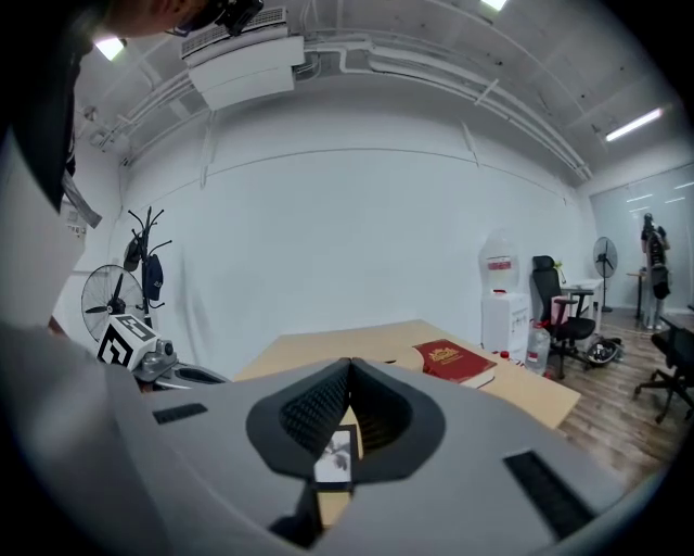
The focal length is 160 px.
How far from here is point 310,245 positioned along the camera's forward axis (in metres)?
1.10

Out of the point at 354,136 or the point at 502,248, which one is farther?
the point at 354,136

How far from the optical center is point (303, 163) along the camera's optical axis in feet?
3.60

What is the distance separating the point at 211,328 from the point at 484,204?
2.59 metres

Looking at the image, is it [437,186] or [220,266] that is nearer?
[220,266]

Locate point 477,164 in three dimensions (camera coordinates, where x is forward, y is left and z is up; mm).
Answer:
(1206, -1288, 1166)

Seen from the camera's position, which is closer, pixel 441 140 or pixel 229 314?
pixel 229 314

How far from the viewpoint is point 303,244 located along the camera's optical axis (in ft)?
3.60

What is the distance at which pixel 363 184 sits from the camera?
3.697 ft

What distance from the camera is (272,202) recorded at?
1.08 metres

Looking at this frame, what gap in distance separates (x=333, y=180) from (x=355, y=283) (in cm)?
78.4

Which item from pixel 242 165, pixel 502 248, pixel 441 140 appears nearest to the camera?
pixel 502 248

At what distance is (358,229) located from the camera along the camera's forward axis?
3.678 ft

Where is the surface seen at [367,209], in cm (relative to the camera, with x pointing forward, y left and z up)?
(112.6, -11.9, 50.9)

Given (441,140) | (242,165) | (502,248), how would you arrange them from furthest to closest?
(441,140) > (242,165) > (502,248)

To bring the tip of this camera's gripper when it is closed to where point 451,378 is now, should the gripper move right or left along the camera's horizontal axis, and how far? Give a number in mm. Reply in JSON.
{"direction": "right", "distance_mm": 277}

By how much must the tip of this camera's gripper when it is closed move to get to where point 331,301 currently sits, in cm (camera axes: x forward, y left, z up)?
(99.9, 12.5, -9.6)

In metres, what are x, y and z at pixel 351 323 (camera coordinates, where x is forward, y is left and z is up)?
(1.112, -0.009, -0.301)

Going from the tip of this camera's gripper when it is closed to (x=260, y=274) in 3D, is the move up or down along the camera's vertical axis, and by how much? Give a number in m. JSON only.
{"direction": "up", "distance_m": 0.091}

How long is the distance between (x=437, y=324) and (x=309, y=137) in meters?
1.84

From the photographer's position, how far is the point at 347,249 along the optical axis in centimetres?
111.5

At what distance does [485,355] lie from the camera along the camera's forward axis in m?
0.46

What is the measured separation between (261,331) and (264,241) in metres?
0.65

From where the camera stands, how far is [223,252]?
1.06 m

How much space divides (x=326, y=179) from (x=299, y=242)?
1.711ft

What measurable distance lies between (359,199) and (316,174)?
1.278 ft

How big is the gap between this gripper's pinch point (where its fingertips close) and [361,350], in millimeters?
698
